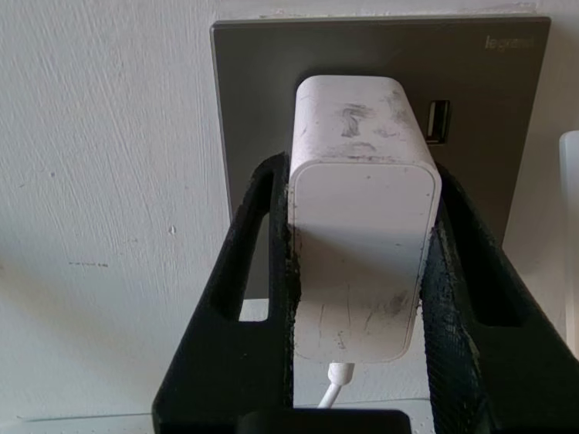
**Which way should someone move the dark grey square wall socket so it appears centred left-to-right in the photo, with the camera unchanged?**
Left

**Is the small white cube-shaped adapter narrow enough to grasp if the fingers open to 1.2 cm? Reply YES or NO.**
NO

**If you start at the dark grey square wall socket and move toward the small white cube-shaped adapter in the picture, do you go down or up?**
Down

